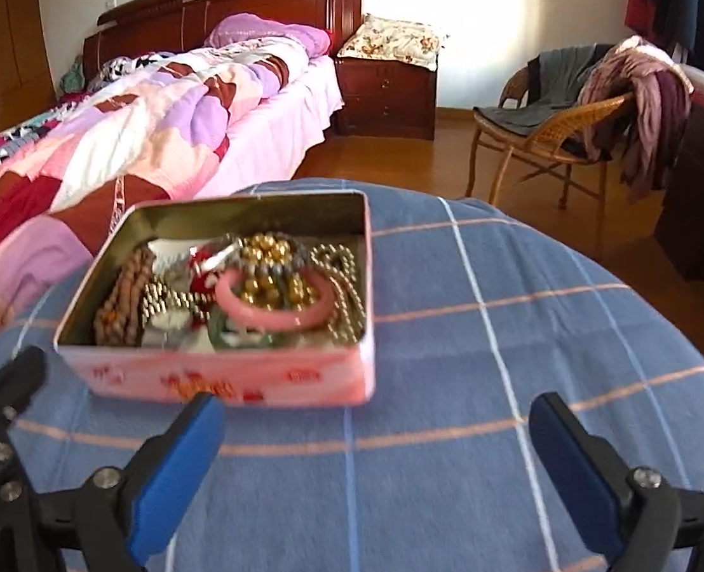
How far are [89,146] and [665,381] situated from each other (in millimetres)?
992

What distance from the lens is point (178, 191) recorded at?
0.67 meters

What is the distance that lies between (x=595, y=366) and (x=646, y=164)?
0.88 meters

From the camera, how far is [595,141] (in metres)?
0.88

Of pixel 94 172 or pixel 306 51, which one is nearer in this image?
pixel 94 172

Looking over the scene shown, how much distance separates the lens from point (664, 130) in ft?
2.34

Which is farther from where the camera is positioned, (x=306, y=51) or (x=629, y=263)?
(x=306, y=51)

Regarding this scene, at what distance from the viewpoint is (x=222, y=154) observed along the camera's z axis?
86.3cm

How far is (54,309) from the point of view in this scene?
0.860 ft

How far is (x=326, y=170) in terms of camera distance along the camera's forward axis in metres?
1.78

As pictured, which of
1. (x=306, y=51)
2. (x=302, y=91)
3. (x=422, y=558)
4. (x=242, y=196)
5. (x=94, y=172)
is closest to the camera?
(x=422, y=558)

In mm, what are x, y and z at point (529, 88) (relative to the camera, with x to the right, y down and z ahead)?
(636, -721, 1178)

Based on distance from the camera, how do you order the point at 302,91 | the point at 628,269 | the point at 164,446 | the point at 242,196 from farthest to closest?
the point at 302,91
the point at 628,269
the point at 242,196
the point at 164,446

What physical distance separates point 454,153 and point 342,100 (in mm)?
659

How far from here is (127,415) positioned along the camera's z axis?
20.5 centimetres

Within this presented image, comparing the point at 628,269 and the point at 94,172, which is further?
the point at 628,269

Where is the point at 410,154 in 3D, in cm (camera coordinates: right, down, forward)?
(28.7, -66.0, 186.8)

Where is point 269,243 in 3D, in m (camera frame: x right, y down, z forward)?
(-0.057, -0.029, 0.265)

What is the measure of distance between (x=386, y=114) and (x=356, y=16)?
59.4cm

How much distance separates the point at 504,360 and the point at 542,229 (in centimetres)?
130.0

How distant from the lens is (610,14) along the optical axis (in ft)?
4.97

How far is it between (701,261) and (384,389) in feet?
5.00

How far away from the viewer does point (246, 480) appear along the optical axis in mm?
176
